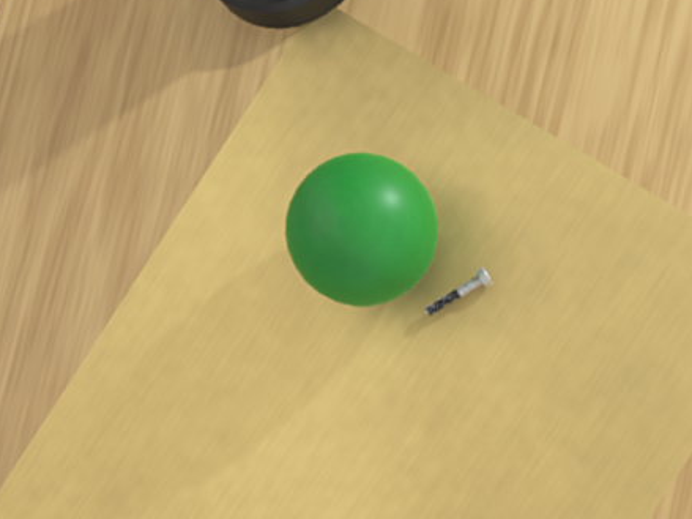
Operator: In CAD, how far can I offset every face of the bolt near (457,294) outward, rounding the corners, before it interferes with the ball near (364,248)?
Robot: 1.3cm.
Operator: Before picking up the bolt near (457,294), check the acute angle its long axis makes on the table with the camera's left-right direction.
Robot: 29°.
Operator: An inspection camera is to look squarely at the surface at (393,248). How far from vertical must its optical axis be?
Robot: 48°.
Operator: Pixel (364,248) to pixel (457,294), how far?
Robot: 6.3cm.
